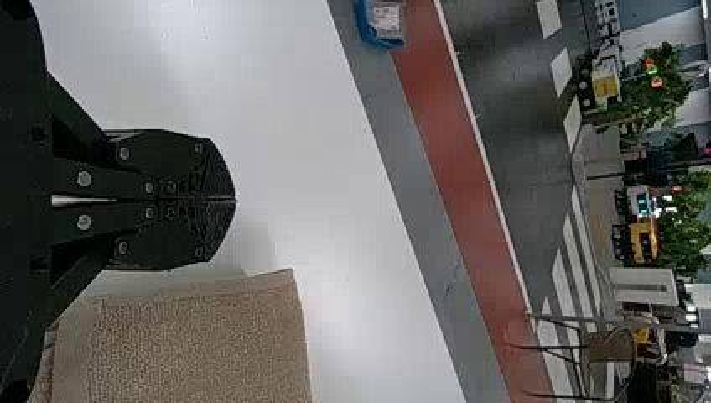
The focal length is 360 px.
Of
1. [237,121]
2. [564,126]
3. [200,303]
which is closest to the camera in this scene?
[200,303]

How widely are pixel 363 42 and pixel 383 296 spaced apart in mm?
1720

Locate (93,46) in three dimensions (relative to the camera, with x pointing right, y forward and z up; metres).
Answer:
(-0.173, 0.237, 0.102)

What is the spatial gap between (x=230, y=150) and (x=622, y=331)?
12.270ft

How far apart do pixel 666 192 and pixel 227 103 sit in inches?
499.55

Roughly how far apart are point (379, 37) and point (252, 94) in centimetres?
173.5

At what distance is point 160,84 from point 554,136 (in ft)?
19.665

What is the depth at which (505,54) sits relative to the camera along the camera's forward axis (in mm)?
3899

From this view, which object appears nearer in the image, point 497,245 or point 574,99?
point 497,245

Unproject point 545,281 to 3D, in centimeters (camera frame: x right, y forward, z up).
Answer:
(210.2, 399.1, -89.7)

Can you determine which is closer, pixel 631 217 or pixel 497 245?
pixel 497 245

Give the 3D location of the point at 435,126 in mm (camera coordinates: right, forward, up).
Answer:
(526, 2405, 485)

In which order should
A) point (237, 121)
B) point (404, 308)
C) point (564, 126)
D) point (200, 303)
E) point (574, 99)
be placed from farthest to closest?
point (574, 99)
point (564, 126)
point (404, 308)
point (237, 121)
point (200, 303)

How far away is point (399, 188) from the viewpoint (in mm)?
1976

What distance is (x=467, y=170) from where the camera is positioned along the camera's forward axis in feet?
8.919

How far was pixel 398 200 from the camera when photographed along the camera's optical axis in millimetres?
1951

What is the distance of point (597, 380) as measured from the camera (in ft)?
17.042

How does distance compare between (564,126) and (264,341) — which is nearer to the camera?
(264,341)

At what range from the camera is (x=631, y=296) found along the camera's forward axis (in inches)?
251.14

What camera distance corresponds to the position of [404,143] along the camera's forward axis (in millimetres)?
2078

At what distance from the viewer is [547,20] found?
6066 mm

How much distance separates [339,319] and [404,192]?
1666mm

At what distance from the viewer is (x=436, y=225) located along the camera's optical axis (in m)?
2.243
